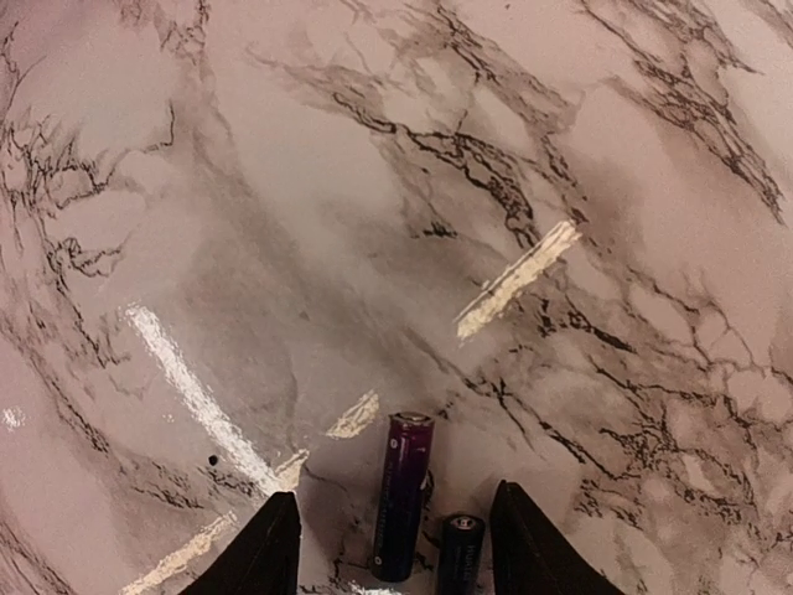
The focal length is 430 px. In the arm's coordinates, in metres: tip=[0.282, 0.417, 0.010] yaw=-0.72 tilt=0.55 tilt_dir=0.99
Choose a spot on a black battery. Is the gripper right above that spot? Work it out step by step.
Black battery: pixel (460, 552)
Spot straight below the gripper: (396, 508)
Gap right in the picture ≈ 0.016 m
Gap up in the picture ≈ -0.011 m
Picture right, in the arm's axes = (cos(yaw), sin(yaw)) = (cos(-0.72), sin(-0.72)) = (0.752, -0.659)
Picture up, in the arm's axes = (-sin(yaw), cos(yaw)) = (0.659, 0.752)
Move = gap right × picture right + gap up × picture up = 0.016 × (0.752, -0.659) + (-0.011) × (0.659, 0.752) = (0.005, -0.019) m
New position = tip + move = (0.282, 0.417) + (0.005, -0.019) = (0.287, 0.398) m
Distance to move = √(0.005² + (-0.019)²) = 0.01965 m
Lined up (within 0.02 m)? 0.01965 < 0.02, so yes
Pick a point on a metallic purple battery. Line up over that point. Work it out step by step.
Metallic purple battery: pixel (405, 497)
Spot straight below the gripper: (396, 508)
Gap right in the picture ≈ 0.003 m
Gap up in the picture ≈ 0.005 m
Picture right, in the arm's axes = (cos(yaw), sin(yaw)) = (cos(-0.72), sin(-0.72)) = (0.752, -0.659)
Picture up, in the arm's axes = (-sin(yaw), cos(yaw)) = (0.659, 0.752)
Move = gap right × picture right + gap up × picture up = 0.003 × (0.752, -0.659) + 0.005 × (0.659, 0.752) = (0.006, 0.002) m
New position = tip + move = (0.282, 0.417) + (0.006, 0.002) = (0.288, 0.419) m
Distance to move = √(0.006² + 0.002²) = 0.006 m
Lined up before moving (within 0.02 m)? 0.006 < 0.02, so yes
